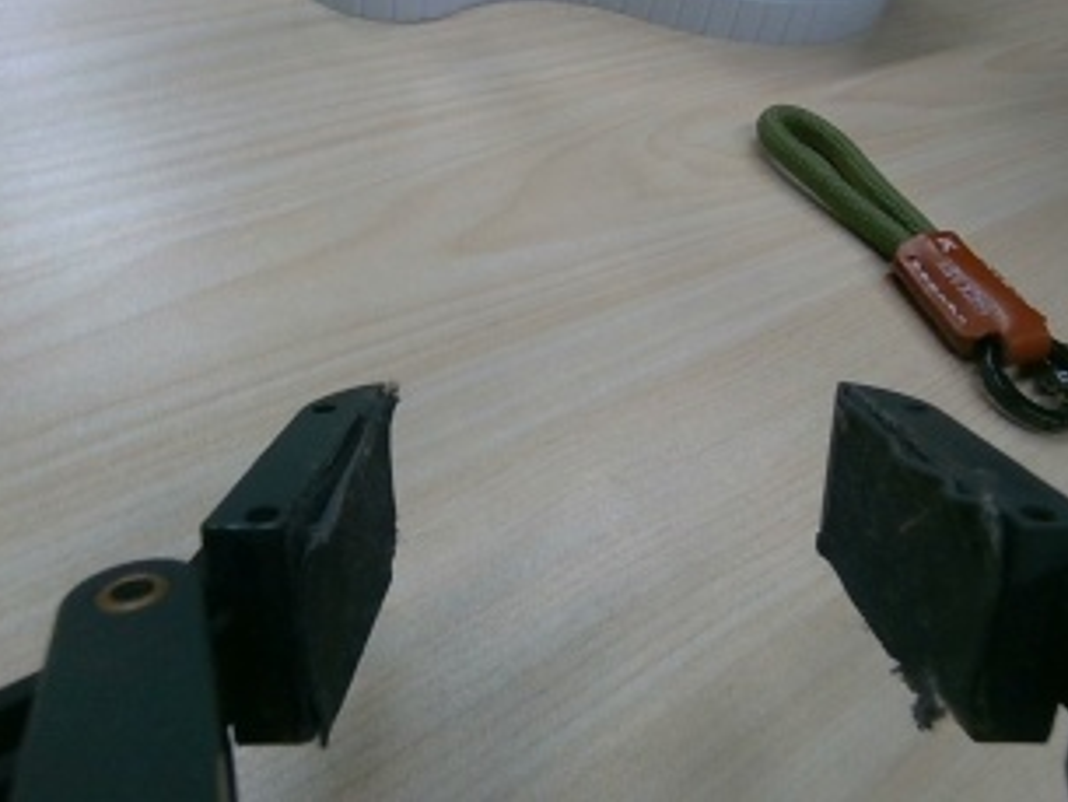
Can you estimate how long the orange tag is? Roughly is fine.
Roughly 41mm.
For this image, determine the depth of the orange tag. Roughly is fine.
About 178mm from the camera.
